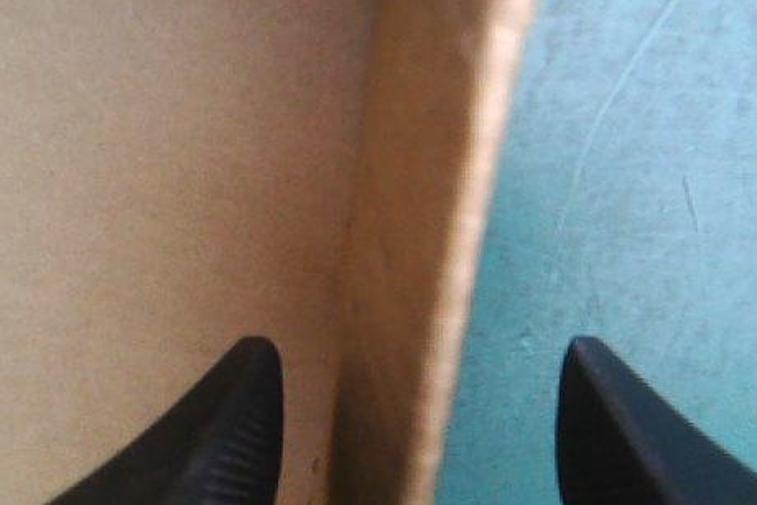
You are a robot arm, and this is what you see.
Question: How far must the end effector travel sideways and vertically to aim directly at the box at (198, 63)?
Options: right 4 cm, up 4 cm | left 4 cm, up 4 cm | right 4 cm, down 4 cm | left 4 cm, down 4 cm
Answer: left 4 cm, up 4 cm

Question: How much approach distance remains between the fingertips and the box at (198, 63)?
Options: 3 cm | 6 cm | 1 cm | 2 cm
Answer: 6 cm

